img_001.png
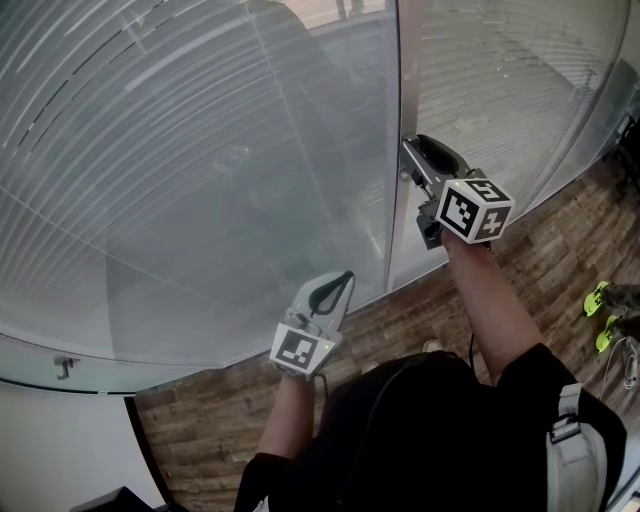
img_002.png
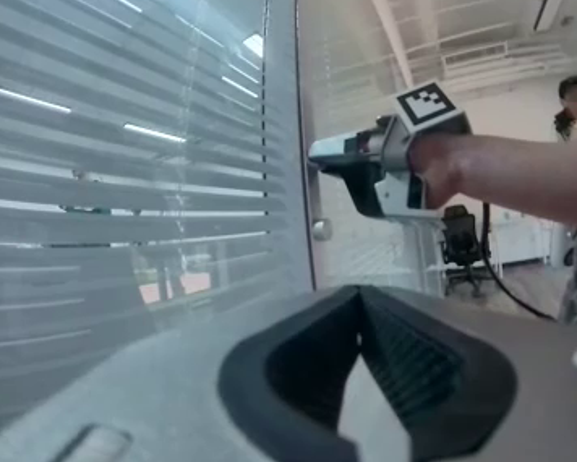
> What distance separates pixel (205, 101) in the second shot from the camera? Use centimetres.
22.5 centimeters
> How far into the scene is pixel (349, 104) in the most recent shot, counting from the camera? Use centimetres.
52.9 centimeters
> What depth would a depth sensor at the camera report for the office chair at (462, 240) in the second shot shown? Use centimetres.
243.4 centimeters
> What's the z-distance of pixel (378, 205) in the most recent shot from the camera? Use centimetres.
27.9 centimeters
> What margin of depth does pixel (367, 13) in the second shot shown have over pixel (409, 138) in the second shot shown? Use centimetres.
62.1 centimeters
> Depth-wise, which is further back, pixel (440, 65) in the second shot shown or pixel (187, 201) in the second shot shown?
pixel (440, 65) in the second shot shown
